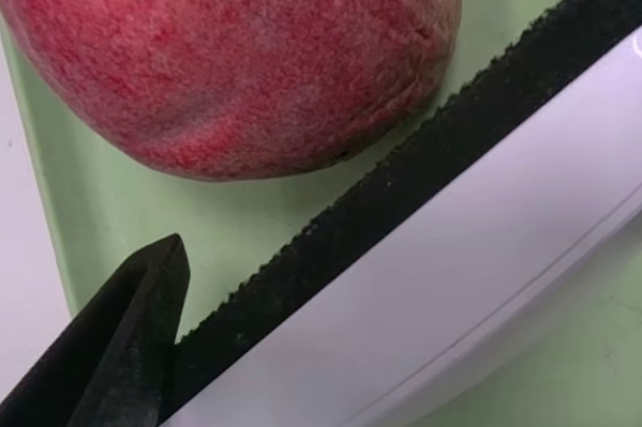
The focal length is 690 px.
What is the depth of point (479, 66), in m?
0.138
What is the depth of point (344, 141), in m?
0.109
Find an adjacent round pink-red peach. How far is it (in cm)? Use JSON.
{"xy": [223, 23], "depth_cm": 8.2}
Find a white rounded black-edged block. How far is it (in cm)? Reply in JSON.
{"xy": [464, 265], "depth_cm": 8.8}
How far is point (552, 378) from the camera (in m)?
0.152
